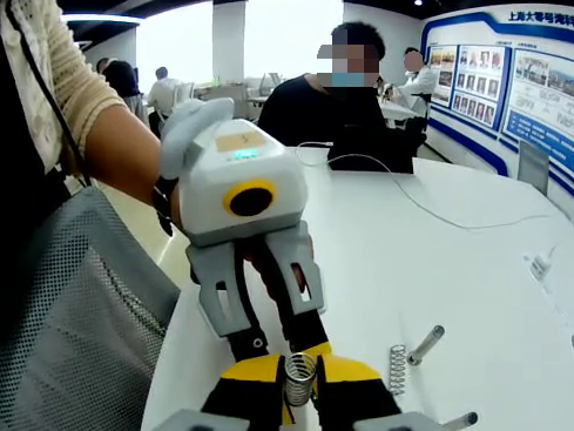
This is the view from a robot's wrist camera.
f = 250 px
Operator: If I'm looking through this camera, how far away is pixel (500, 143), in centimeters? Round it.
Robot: Roughly 188 cm.
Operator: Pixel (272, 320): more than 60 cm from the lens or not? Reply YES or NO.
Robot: NO.
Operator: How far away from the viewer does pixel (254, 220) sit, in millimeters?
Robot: Roughly 145 mm.
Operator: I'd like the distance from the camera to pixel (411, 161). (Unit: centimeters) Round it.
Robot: Roughly 58 cm.
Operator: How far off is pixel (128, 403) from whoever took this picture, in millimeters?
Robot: Roughly 155 mm.
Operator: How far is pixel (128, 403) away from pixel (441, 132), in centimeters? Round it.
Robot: Roughly 421 cm.
